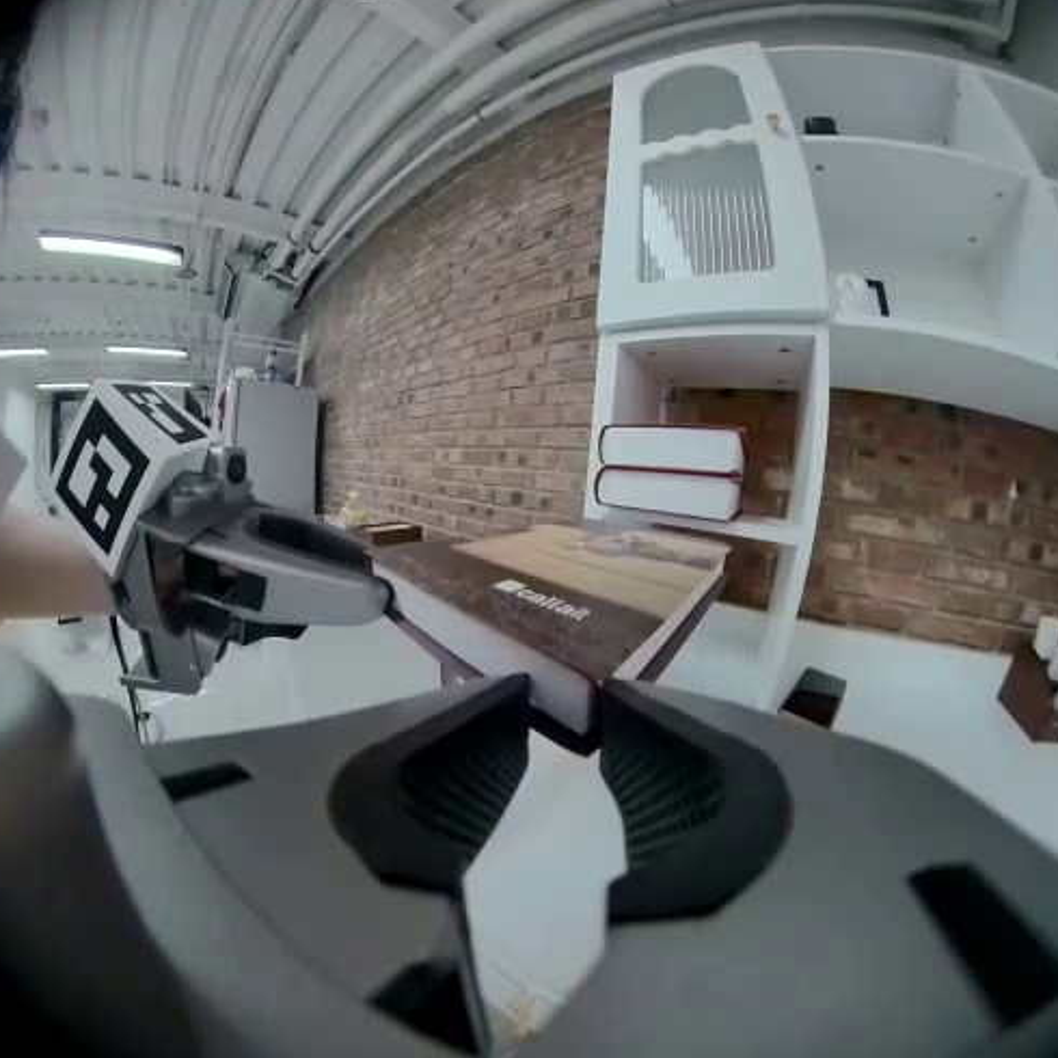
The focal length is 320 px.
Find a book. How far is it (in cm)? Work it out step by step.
Pixel: (622, 489)
Endpoints: (594, 488), (738, 498)
Size in pixels = √((738 − 594)² + (498 − 488)²) = 144 px
Physical size ≈ 17.6 cm
Distance = focal length × physical size / size in pixels = 320 × 17.6 / 144 = 39.1 cm
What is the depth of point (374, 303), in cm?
135.8
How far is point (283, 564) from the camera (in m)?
0.125
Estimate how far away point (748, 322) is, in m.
0.329
